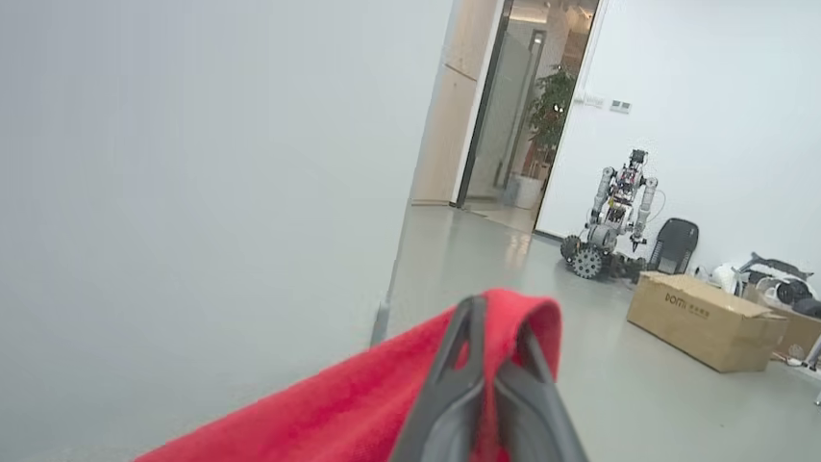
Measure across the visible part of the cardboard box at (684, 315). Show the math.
Actual size: about 65.0 cm
Edges: (635, 295), (773, 351)
Apparent size = sqrt((773 - 635)^2 + (351 - 295)^2) = 149 px
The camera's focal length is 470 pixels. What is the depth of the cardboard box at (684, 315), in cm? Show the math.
Distance from the camera = focal length * actual size / apparent size = 470 * 65.0 / 149 = 205.0 cm
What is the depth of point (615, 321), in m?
2.326
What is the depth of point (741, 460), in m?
1.370
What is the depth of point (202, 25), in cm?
61.9
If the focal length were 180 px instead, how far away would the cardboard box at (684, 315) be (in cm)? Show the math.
Distance from the camera = focal length * actual size / apparent size = 180 * 65.0 / 149 = 78.5 cm
